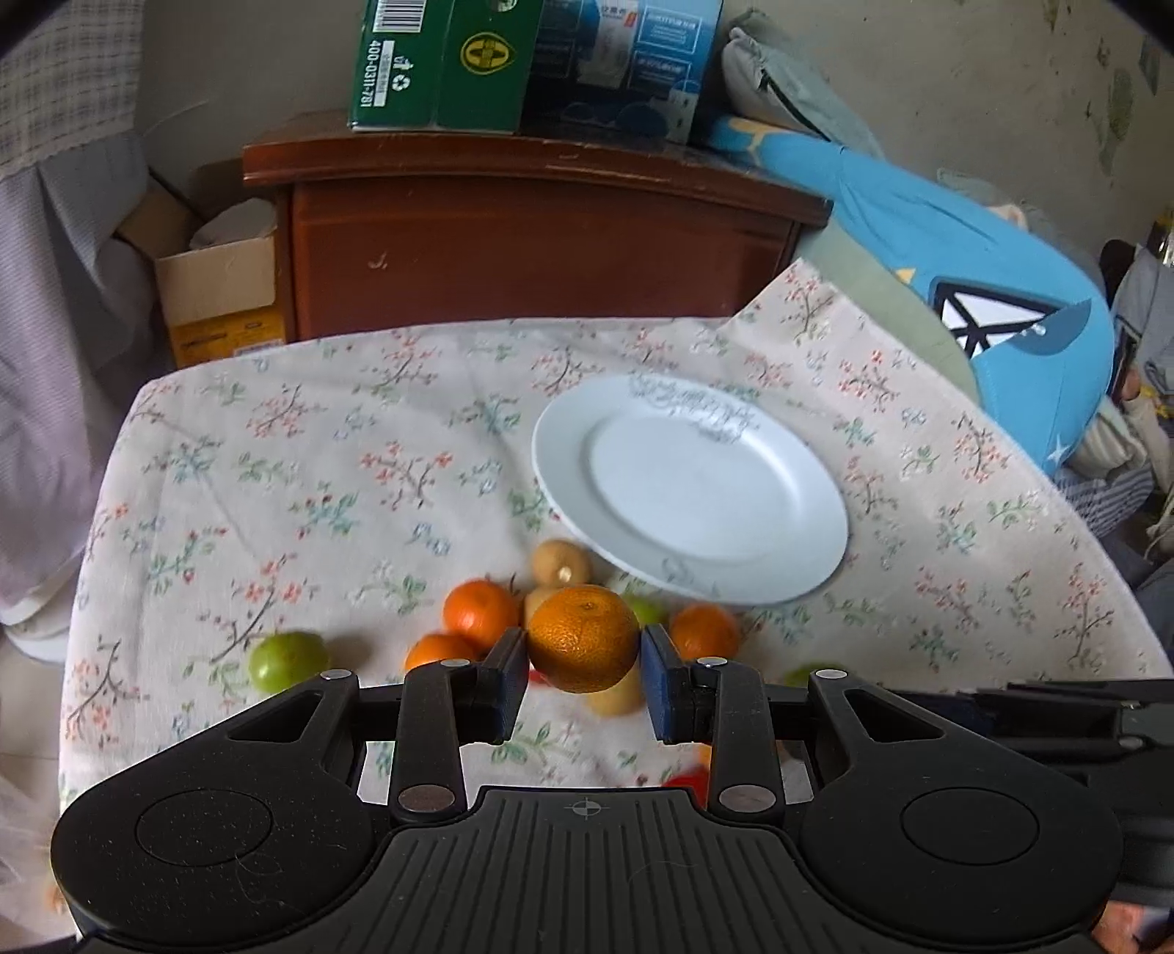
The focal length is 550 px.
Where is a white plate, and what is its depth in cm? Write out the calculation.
Pixel: (674, 478)
Opposite edges: (537, 422), (842, 556)
Span in pixels = sqrt((842 - 537)^2 + (556 - 422)^2) = 333 px
Actual span: about 20.0 cm
Depth = focal length * actual span / span in pixels = 550 * 20.0 / 333 = 33.0 cm
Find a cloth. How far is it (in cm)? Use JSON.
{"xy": [328, 485], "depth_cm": 28.1}
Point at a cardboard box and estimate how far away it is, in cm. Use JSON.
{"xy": [438, 64], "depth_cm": 24.8}
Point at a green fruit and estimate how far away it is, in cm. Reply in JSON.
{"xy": [283, 660], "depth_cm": 18.1}
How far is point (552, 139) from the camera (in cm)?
31.3
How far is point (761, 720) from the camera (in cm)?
8.0
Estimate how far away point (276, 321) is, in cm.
45.2
